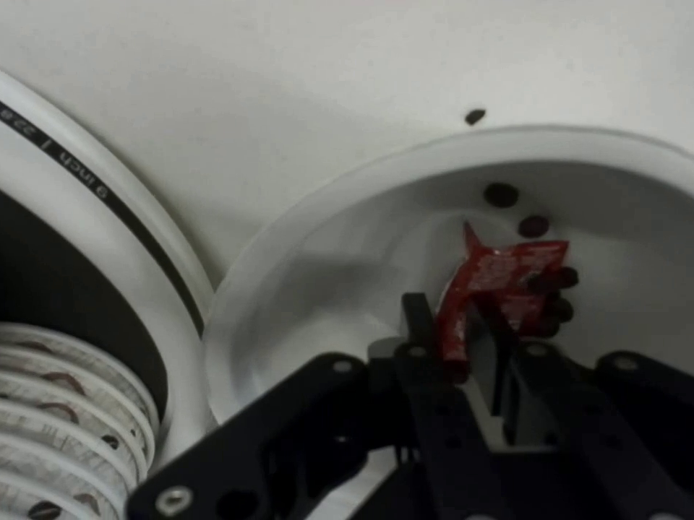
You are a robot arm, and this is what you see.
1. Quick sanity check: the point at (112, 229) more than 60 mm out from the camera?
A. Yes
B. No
A
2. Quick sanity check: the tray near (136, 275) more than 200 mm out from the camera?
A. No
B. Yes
A
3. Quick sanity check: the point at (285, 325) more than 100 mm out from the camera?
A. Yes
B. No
A
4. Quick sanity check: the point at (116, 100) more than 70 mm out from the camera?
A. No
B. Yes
B
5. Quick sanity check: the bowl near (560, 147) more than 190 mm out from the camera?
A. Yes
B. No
B
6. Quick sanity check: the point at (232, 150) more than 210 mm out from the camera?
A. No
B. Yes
A
